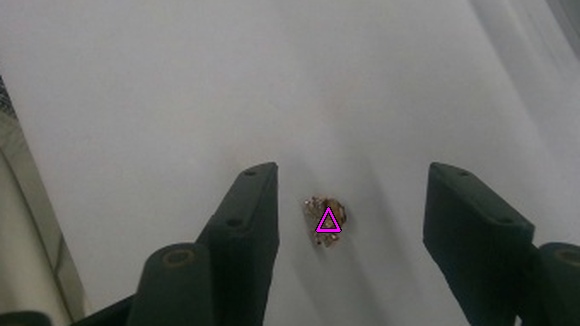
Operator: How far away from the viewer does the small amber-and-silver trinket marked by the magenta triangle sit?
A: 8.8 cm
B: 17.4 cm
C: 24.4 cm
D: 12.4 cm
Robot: D
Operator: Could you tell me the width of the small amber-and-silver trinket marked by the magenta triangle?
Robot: 1.3 cm
